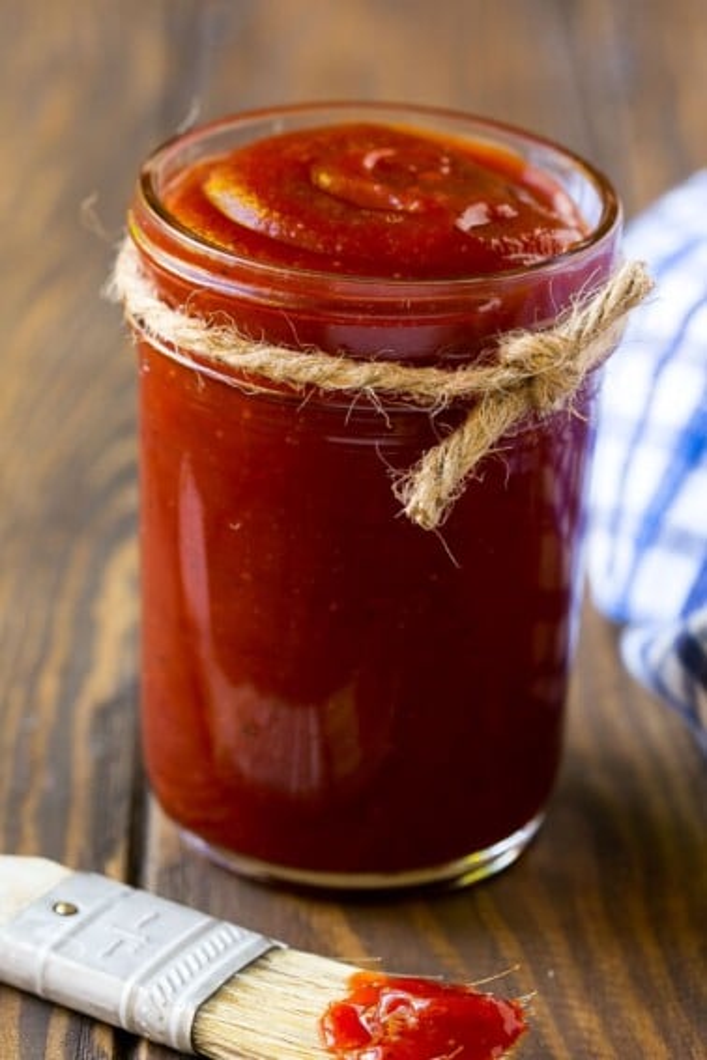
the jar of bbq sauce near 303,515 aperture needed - 6.4 centimeters
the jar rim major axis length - 7.0 centimeters
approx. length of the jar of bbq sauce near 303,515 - 11.3 centimeters
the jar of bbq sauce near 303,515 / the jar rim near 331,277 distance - 3.6 centimeters
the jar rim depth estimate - 40.5 centimeters
